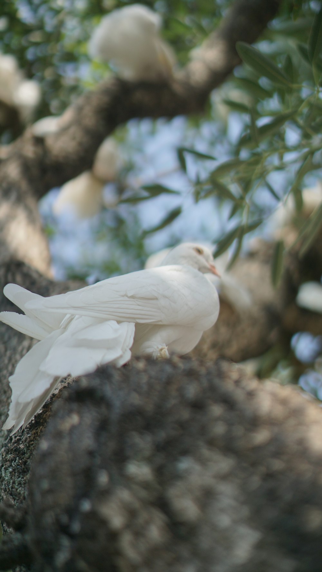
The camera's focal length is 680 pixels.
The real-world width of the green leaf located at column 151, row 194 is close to 0.016 m.
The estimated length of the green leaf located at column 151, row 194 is 0.072 m.
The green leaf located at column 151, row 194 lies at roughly 0.834 m from the camera.
